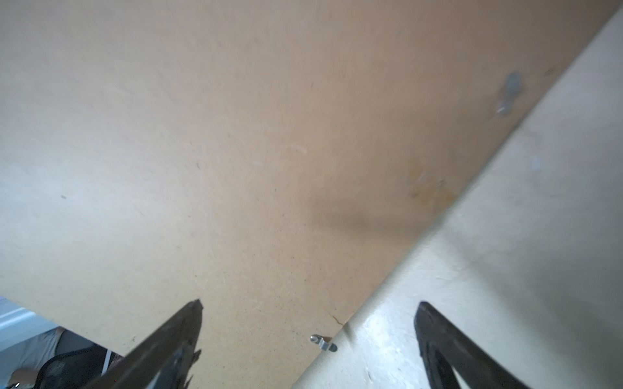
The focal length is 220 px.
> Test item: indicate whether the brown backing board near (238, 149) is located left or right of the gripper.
I'm going with left.
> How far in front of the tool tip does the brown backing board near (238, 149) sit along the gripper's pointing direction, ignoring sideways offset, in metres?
Looks like 0.09m.
